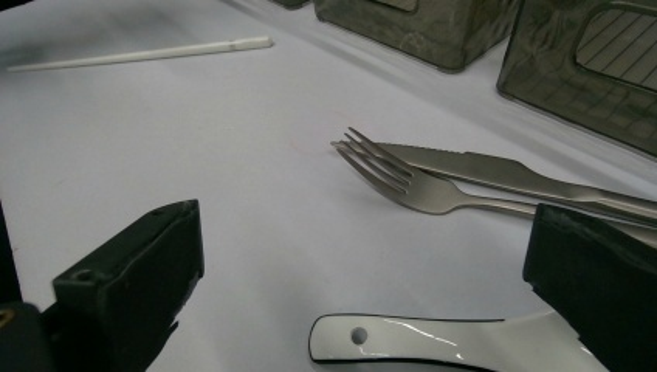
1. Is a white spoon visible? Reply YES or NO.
YES
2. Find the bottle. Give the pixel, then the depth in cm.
no bottle in this image
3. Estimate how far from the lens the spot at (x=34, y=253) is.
17.3 centimeters
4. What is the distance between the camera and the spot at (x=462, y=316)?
12.6 centimeters
